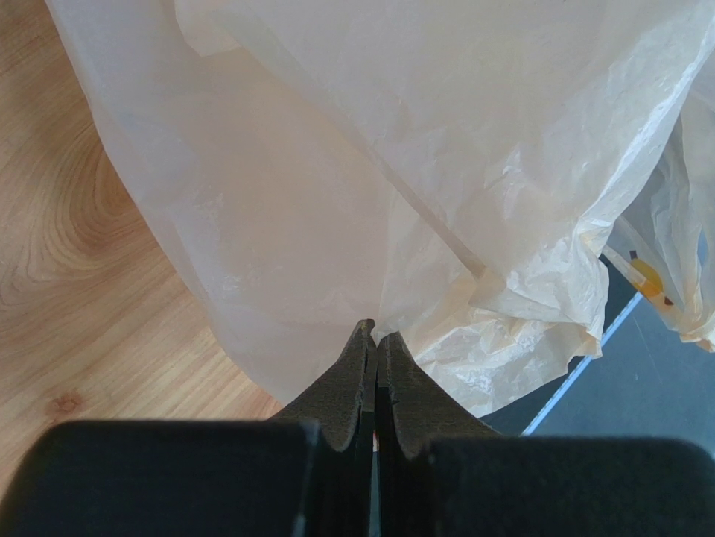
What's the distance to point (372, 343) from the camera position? 12.1cm
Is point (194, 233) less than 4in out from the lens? No
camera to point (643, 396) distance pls 47.6cm
